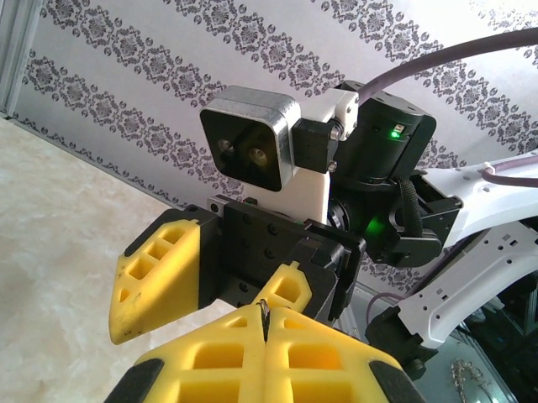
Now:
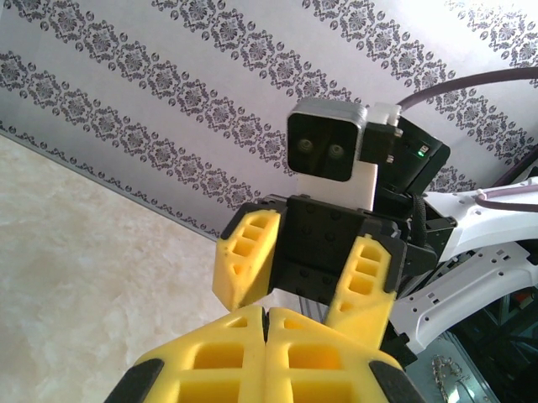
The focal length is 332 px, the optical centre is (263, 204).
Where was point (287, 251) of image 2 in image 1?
moved
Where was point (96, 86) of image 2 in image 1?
[122, 89]
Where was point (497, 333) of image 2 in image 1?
[522, 344]
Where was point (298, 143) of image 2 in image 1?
moved
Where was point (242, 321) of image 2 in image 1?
on the gripper
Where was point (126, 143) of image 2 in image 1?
[150, 144]
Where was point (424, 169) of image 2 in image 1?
moved
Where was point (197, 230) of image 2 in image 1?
hidden
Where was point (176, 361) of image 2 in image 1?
on the gripper
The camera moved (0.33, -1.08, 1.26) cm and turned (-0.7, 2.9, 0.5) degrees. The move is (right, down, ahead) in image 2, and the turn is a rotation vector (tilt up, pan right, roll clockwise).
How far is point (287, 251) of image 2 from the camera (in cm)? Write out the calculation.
Same point in image 1: it moved, so can't triangulate
Depth by eye ≈ 22.8 cm
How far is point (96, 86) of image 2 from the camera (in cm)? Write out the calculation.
Same point in image 1: (122, 89)
Lens distortion: small
Corrected for the turn = (122, 89) rotated by (0.7, -2.9, -0.5) degrees = (100, 83)
Disparity in x = 100 - 96 = 4 px, too small to triangulate
Depth by eye ≈ 60.6 cm
